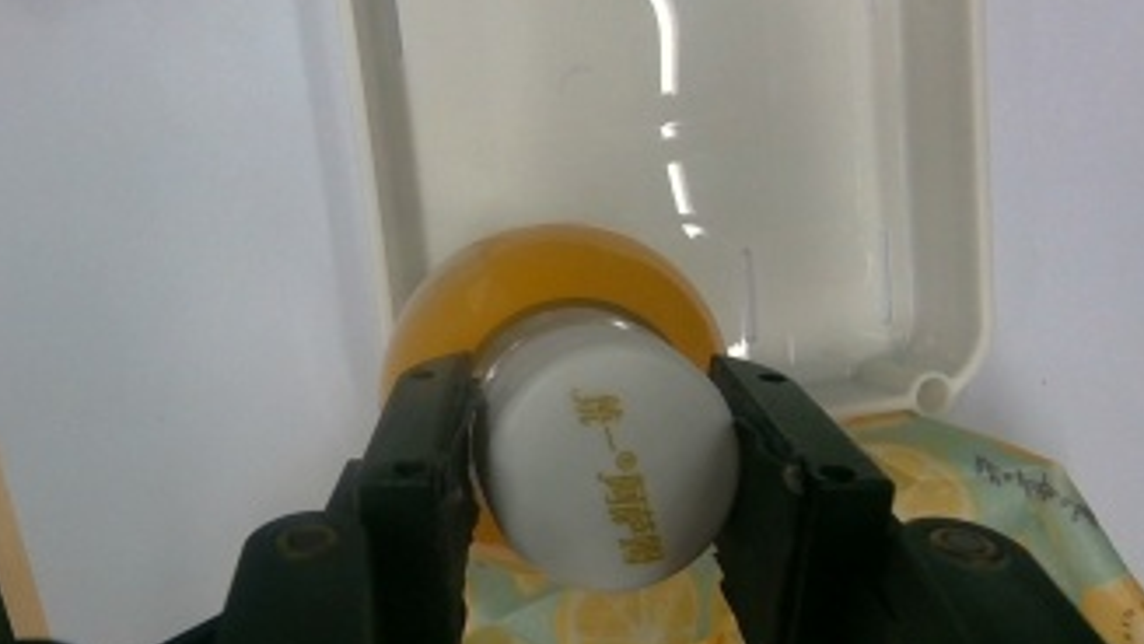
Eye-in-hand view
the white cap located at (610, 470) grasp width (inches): 1.2
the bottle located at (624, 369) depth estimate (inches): 3.5
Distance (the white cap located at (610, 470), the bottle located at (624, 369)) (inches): 0.5
